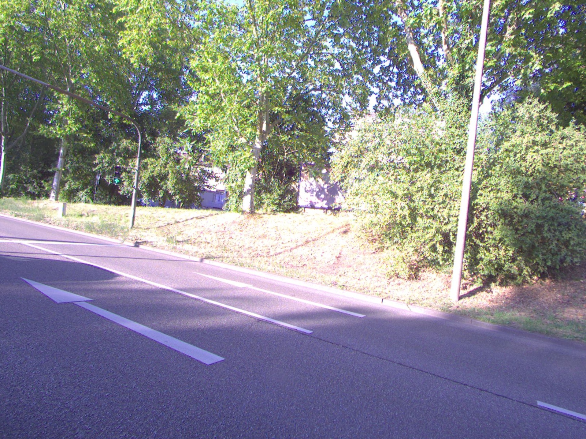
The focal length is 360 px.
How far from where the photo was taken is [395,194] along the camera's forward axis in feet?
34.3

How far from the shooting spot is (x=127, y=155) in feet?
103

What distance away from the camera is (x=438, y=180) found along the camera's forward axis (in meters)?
10.5

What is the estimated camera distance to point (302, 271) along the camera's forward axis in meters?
11.7

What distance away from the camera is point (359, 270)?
12017mm

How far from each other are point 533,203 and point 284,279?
7611 millimetres

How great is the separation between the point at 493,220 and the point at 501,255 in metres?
1.10

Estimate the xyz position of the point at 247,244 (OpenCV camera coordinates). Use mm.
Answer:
(-1904, 1022, 15410)

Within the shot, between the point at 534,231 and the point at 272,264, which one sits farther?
the point at 272,264

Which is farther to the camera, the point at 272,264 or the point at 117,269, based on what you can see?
the point at 272,264

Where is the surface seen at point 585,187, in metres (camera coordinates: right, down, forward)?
(8.26, -0.88, 9.81)

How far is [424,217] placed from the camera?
1121cm

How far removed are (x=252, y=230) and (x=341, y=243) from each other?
4.57 meters

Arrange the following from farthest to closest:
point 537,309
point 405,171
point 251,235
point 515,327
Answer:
point 251,235 > point 405,171 > point 537,309 > point 515,327

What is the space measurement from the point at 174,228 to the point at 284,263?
810cm

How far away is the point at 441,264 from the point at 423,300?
9.96 feet

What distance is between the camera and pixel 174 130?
3197 centimetres

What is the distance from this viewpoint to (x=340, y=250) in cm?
1395

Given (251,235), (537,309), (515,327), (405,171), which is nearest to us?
(515,327)

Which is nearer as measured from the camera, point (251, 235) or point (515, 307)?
point (515, 307)

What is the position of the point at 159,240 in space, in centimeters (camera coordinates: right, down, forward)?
(-554, 85, 1532)

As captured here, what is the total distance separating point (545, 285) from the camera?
10017mm

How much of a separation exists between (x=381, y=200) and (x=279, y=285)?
4.21 m
